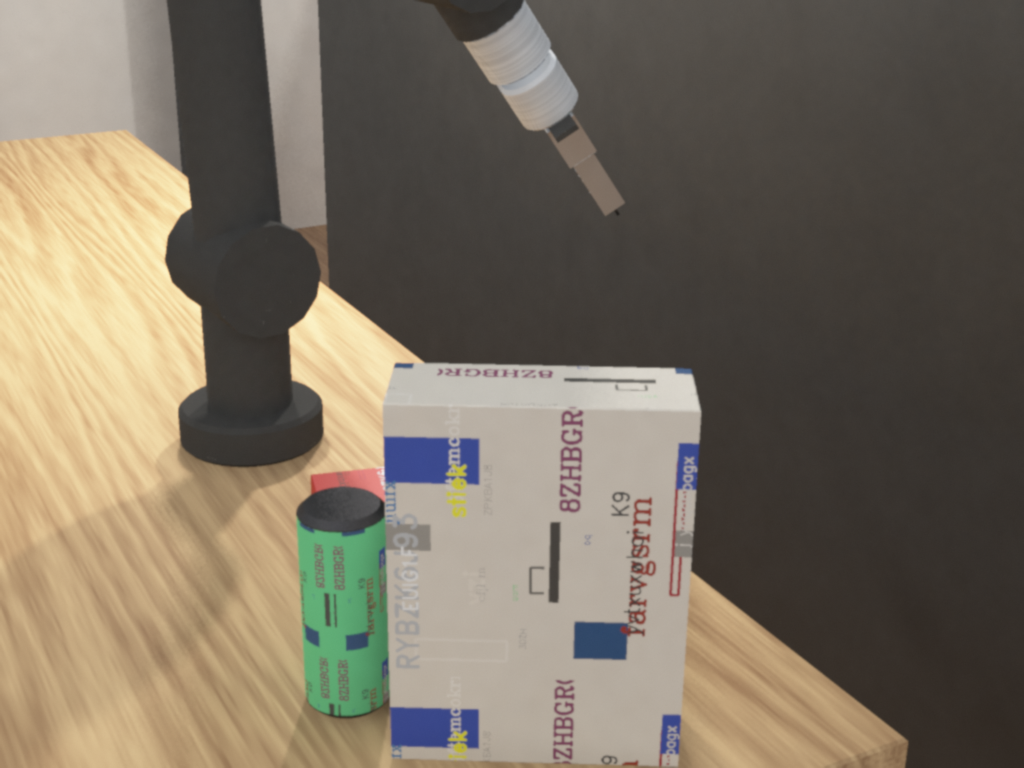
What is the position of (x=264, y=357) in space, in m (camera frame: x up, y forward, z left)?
(0.022, 1.187, 0.204)

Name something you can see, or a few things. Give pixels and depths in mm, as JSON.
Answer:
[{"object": "box", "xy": [538, 561], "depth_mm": 782}]

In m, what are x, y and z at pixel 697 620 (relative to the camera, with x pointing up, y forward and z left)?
(-0.161, 0.979, -0.126)

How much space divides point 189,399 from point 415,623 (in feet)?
1.66

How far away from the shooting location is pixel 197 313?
154.4 centimetres

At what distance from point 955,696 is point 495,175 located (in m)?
0.97

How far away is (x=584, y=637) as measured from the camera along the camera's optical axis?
800 mm

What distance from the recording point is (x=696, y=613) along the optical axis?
988 millimetres

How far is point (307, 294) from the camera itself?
1.17 meters

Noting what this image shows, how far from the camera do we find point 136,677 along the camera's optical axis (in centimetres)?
91.0

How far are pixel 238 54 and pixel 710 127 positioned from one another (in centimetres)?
59.8

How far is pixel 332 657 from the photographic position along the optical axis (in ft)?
2.79

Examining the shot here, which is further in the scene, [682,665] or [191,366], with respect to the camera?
[191,366]

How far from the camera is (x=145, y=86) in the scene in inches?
154.42

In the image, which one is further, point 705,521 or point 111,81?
point 111,81

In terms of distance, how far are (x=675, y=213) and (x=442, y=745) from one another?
2.946 feet

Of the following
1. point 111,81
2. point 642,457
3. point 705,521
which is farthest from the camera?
point 111,81

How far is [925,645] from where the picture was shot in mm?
1354
